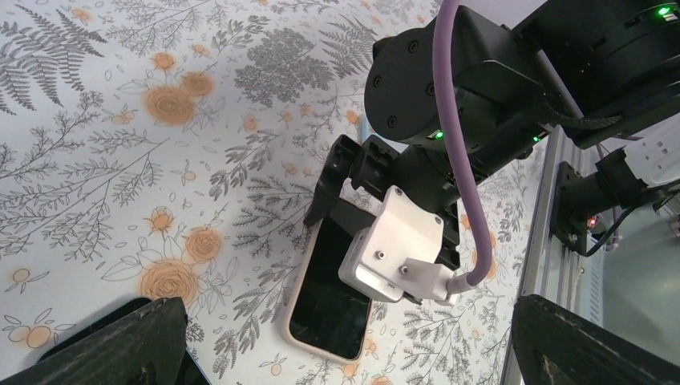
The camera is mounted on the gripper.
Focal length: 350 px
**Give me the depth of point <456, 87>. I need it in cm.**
16.1 centimeters

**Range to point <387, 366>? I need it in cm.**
31.5 centimeters

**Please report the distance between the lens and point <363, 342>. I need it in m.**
0.303 meters

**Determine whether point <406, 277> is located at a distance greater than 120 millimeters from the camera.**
yes

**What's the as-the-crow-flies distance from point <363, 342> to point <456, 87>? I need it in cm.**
23.2 centimeters

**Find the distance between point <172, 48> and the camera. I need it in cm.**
36.3 centimeters

